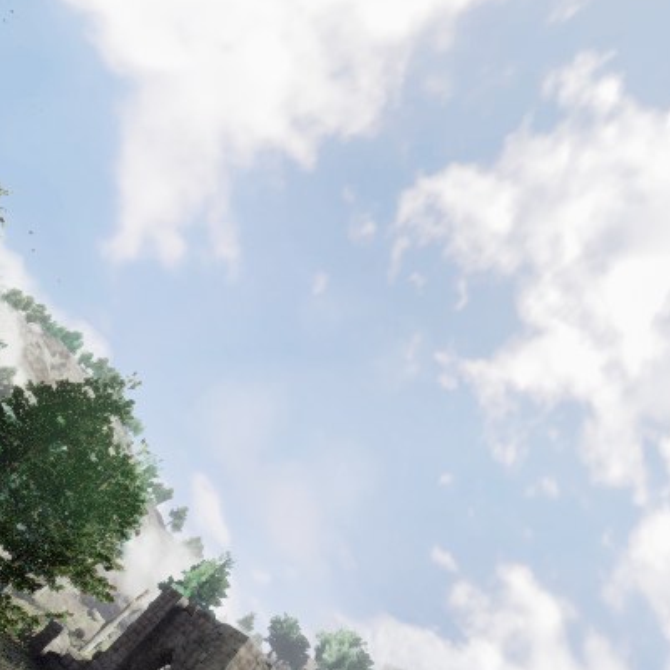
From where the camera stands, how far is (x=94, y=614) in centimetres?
4989

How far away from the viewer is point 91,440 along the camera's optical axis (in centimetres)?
2256

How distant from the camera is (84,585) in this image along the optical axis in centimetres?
1395

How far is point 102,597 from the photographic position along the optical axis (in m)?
14.0

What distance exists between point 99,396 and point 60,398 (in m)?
2.32

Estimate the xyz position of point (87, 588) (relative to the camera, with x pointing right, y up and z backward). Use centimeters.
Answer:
(-678, -705, -1397)

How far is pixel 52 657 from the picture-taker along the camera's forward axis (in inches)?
894

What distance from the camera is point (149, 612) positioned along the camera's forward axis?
74.6 feet

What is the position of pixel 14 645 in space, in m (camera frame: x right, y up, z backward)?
(-13.81, -13.50, -21.71)

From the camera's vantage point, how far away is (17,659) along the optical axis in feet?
68.3

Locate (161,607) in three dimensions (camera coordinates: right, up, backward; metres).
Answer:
(-7.80, -12.35, -22.78)

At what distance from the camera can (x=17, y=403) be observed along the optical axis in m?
21.1

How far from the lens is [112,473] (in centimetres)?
1571
